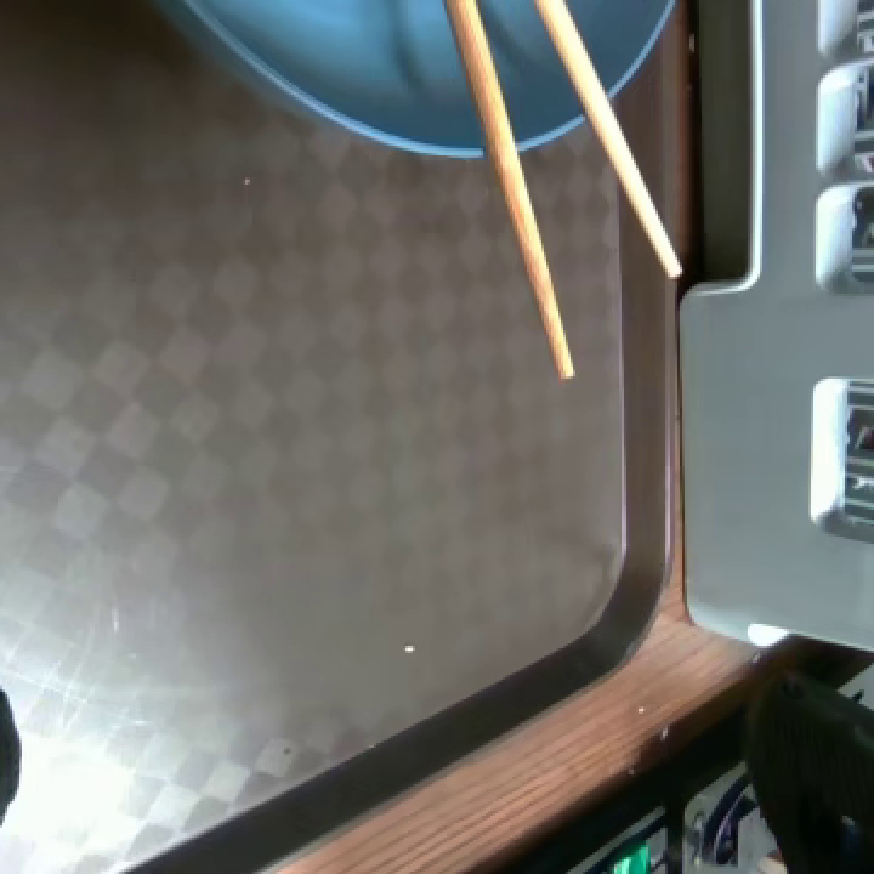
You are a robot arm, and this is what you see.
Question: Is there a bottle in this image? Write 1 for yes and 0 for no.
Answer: 0

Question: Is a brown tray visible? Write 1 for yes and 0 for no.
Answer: 1

